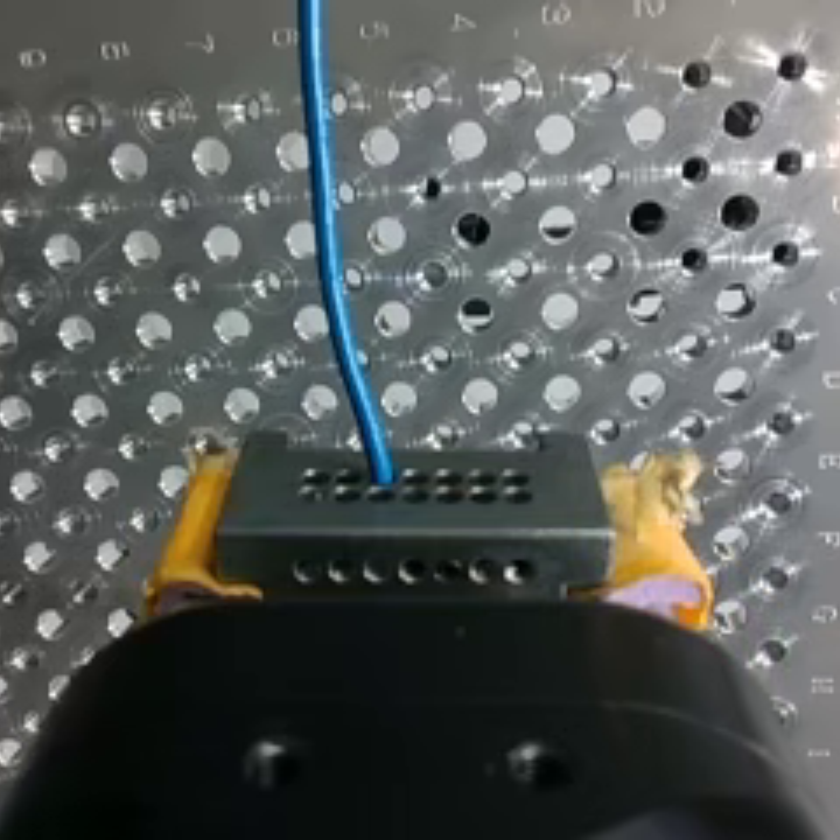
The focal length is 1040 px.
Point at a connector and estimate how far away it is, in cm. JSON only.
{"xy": [404, 505], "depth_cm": 11.5}
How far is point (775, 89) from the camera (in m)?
0.231
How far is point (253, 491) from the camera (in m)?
0.119
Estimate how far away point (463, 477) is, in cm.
12.1
